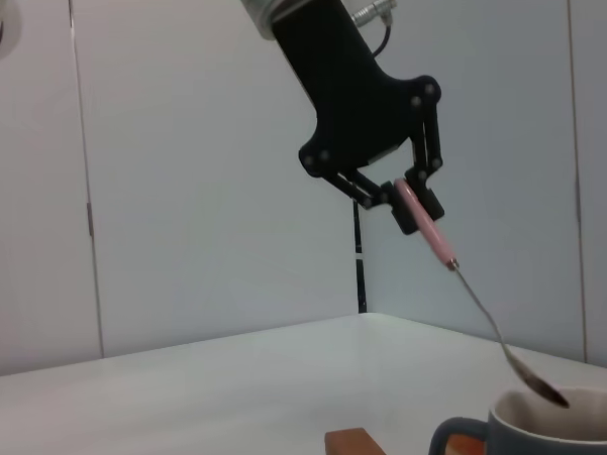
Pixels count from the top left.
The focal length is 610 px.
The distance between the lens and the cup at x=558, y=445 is 253 mm.
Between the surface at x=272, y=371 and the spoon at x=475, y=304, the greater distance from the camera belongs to the spoon at x=475, y=304.
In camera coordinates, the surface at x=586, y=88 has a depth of 638 mm.
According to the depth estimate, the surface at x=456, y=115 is 810 mm from the camera.
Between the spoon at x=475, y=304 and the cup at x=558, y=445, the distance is 559 mm.
